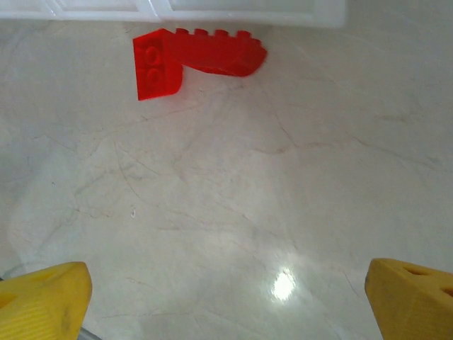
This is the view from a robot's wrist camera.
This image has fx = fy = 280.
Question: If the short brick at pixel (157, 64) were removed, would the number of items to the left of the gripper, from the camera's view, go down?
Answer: Yes.

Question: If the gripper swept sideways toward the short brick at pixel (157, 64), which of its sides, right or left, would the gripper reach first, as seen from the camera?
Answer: Right.

